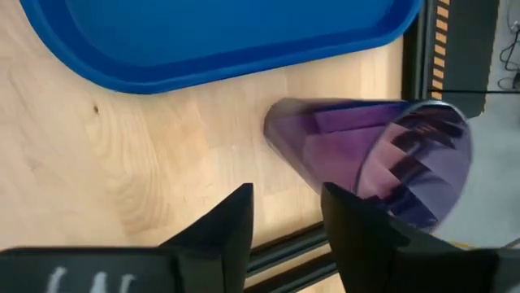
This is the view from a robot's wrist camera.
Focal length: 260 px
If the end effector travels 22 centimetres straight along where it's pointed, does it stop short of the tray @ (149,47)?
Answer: No
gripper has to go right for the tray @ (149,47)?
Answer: No
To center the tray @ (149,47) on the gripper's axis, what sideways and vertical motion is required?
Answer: 9.8 centimetres to the left, 5.7 centimetres up
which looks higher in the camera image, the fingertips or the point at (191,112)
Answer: The point at (191,112)
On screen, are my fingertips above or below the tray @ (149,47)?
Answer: Below
